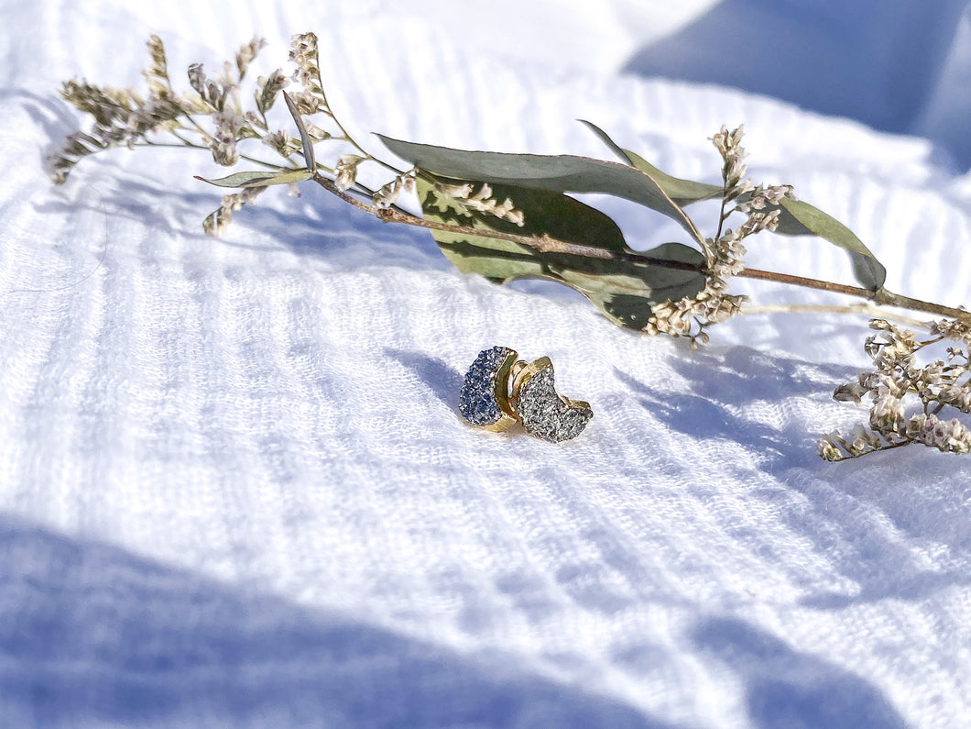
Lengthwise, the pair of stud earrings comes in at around 0.021m.
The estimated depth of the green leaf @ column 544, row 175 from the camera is 0.242m.
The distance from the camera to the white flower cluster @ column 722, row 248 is 0.237m.
